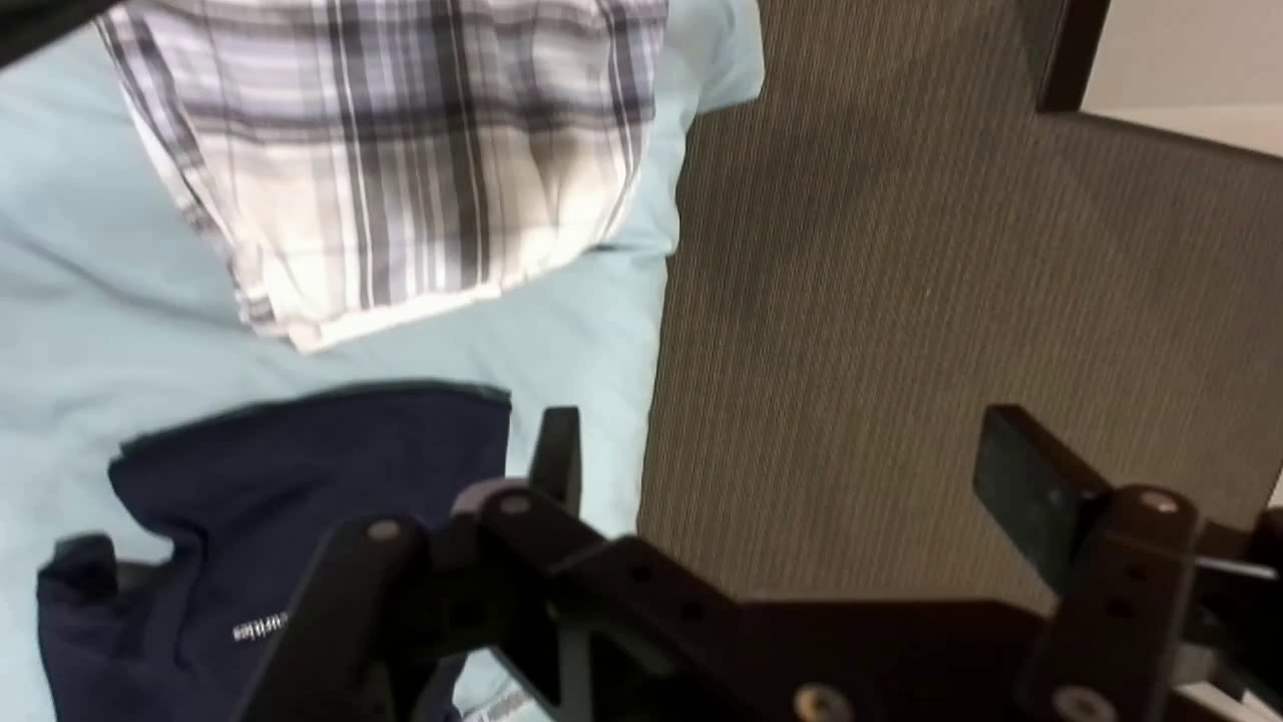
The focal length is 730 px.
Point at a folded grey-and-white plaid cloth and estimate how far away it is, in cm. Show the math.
Location: (401, 150)
Edge pixels: (161, 175), (634, 175)
Size in the image = 634 − 161 = 473 px
True size ≈ 23.9 cm
Distance = focal length × true size ÷ size in the image = 730 × 23.9 ÷ 473 = 36.9 cm
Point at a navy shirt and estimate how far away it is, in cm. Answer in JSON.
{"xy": [332, 462], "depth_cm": 41.8}
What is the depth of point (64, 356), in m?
0.373
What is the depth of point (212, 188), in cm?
37.3
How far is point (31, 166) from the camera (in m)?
0.346
